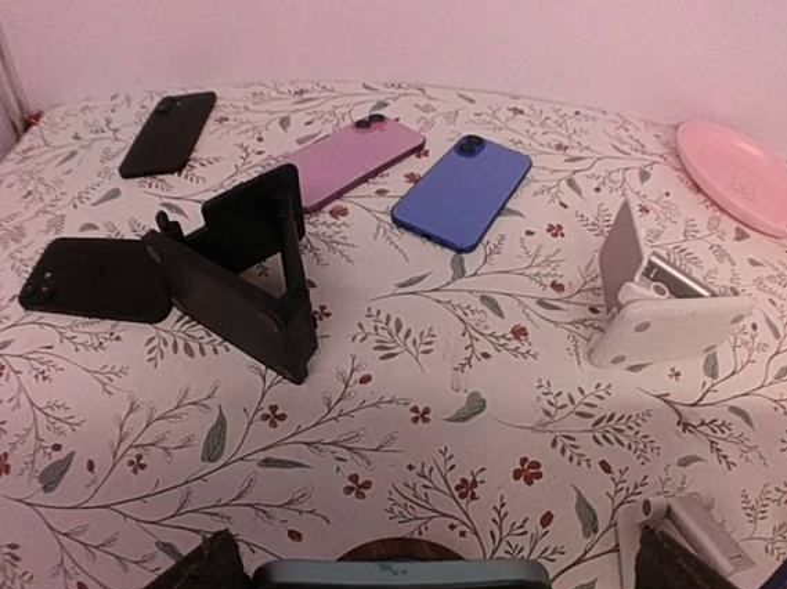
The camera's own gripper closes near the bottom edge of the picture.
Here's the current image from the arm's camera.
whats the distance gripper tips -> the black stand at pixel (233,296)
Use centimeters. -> 17.5 cm
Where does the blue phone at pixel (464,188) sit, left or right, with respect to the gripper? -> right
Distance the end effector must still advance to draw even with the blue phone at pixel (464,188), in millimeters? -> 322 mm
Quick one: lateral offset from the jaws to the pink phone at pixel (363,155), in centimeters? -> left: 6.7 cm
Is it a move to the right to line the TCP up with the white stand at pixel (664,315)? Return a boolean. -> true
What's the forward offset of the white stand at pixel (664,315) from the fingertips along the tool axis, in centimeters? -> 16.5 cm
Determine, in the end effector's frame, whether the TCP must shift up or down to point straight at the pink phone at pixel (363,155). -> up
